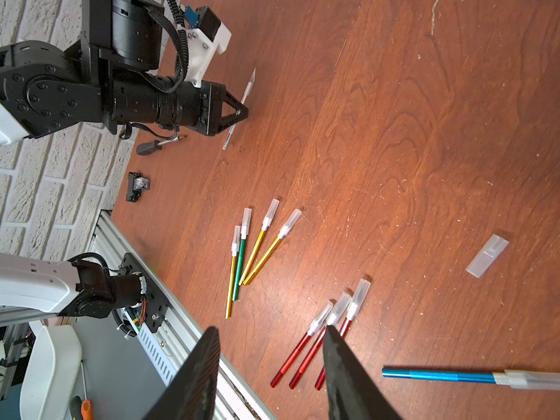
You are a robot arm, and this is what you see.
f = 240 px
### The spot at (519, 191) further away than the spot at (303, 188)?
No.

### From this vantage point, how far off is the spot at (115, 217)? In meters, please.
0.633m.

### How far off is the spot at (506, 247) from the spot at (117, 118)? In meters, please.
0.424m.

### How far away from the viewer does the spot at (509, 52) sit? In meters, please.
0.240m.

